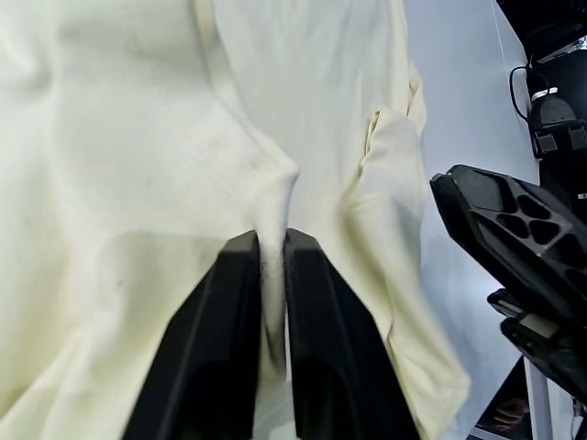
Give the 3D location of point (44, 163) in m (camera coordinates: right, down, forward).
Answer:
(-0.075, -0.021, 0.083)

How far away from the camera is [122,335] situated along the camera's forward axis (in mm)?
82

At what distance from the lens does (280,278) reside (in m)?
0.078

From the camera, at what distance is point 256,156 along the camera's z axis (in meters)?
0.113

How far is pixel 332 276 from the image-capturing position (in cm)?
7.1

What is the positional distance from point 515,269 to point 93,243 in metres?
0.156

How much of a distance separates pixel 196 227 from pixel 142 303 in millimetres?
30

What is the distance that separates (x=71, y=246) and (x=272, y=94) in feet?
0.399

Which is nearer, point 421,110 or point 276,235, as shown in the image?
point 276,235

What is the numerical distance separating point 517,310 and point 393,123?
14.5 centimetres

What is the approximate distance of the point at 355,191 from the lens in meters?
0.175

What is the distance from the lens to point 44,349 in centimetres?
8.0

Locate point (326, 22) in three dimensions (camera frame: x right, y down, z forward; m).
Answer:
(0.023, -0.149, 0.196)

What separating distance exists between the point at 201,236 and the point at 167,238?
1.1cm

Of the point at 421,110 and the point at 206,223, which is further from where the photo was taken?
the point at 421,110

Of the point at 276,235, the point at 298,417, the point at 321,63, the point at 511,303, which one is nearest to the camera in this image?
the point at 298,417

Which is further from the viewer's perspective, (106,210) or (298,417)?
(106,210)

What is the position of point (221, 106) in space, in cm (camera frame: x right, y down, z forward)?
(-3.0, -5.3, 11.6)

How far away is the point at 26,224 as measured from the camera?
0.080 metres

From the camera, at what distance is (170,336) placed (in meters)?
0.061

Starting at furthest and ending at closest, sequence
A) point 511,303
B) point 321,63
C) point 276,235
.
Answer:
point 321,63 → point 511,303 → point 276,235

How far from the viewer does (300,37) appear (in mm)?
177
